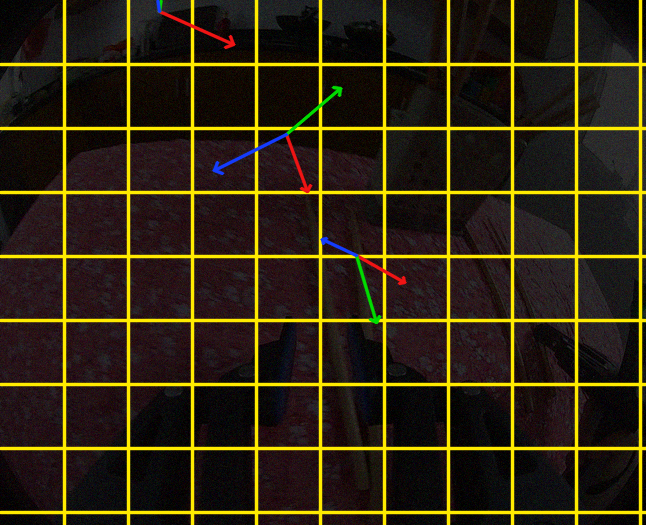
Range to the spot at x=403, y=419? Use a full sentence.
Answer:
Relative to the camera, the spot at x=403, y=419 sits at a depth of 55 millimetres.
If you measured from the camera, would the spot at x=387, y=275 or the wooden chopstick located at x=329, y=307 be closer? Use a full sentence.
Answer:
Of the spot at x=387, y=275 and the wooden chopstick located at x=329, y=307, nearest the camera position is the wooden chopstick located at x=329, y=307.
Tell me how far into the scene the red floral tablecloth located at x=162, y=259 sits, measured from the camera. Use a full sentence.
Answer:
The red floral tablecloth located at x=162, y=259 is at a depth of 166 millimetres.
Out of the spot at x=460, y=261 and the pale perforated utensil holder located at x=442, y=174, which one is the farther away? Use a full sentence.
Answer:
Looking at the spot at x=460, y=261 and the pale perforated utensil holder located at x=442, y=174, the one further back is the spot at x=460, y=261.
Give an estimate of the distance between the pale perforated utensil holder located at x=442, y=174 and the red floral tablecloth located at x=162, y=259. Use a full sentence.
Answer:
Taking depth into account, the pale perforated utensil holder located at x=442, y=174 and the red floral tablecloth located at x=162, y=259 are 248 millimetres apart.
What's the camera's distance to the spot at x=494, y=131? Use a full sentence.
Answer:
The estimated depth of the spot at x=494, y=131 from the camera is 153 millimetres.
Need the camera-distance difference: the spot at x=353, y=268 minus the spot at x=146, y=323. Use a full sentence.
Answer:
Along the viewing axis, the spot at x=353, y=268 lies beyond the spot at x=146, y=323 by 67 millimetres.
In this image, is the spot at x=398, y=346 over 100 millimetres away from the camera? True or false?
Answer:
true
